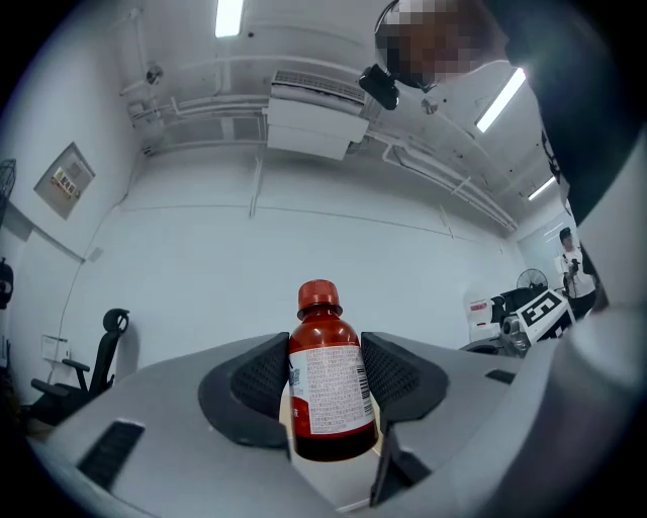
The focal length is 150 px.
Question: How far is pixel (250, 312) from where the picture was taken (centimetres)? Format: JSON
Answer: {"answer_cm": 89.0}

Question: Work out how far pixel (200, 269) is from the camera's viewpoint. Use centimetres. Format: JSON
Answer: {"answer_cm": 89.7}

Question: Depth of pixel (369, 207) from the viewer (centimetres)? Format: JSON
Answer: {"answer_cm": 156.8}

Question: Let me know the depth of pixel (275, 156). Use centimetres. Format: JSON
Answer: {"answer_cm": 156.6}

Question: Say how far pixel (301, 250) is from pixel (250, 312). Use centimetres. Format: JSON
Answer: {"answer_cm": 57.4}

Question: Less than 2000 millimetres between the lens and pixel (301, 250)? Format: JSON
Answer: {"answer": true}

